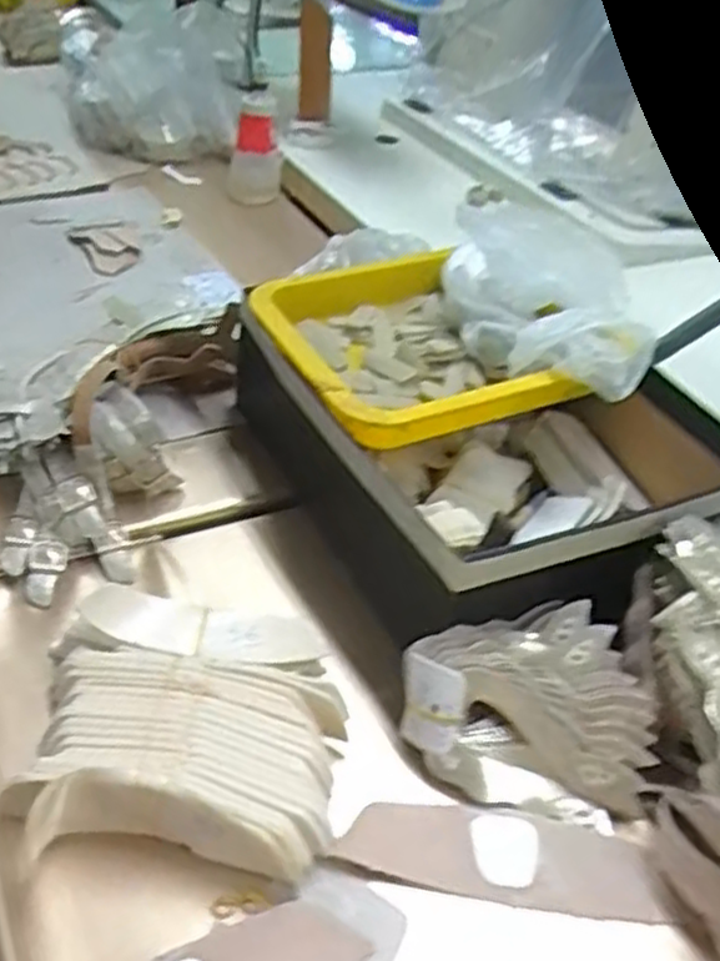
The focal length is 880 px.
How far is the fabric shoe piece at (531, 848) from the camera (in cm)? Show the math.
Opposite edges: (328, 853), (671, 919)
Actual size ≈ 18.7 cm
Size in the image = √((671 − 328)² + (919 − 853)²) = 349 px
Distance from the camera = focal length × actual size ÷ size in the image = 880 × 18.7 ÷ 349 = 47.2 cm
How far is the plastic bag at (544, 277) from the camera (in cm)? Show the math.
Opposite edges: (458, 329), (651, 331)
Actual size ≈ 14.3 cm
Size in the image = √((651 − 458)² + (331 − 329)²) = 193 px
Distance from the camera = focal length × actual size ÷ size in the image = 880 × 14.3 ÷ 193 = 65.2 cm
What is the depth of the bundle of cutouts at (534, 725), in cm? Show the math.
Opposite edges: (403, 710), (657, 708)
Actual size ≈ 14.9 cm
Size in the image = √((657 − 403)² + (710 − 708)²) = 254 px
Distance from the camera = focal length × actual size ÷ size in the image = 880 × 14.9 ÷ 254 = 51.6 cm
